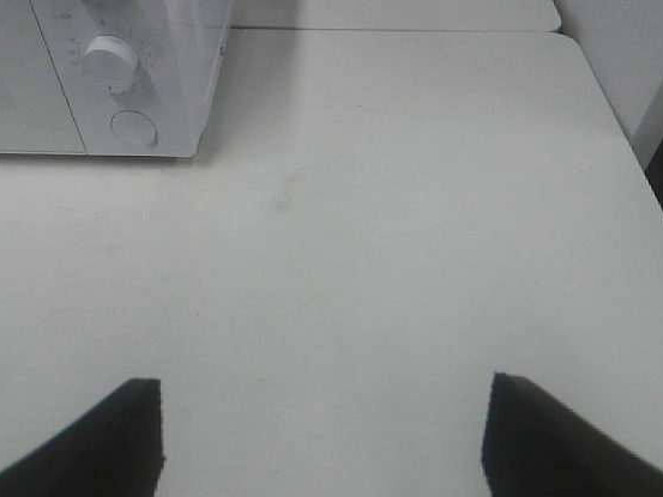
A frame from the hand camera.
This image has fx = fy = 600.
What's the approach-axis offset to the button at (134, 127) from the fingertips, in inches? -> 15.7 in
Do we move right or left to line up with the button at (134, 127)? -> left
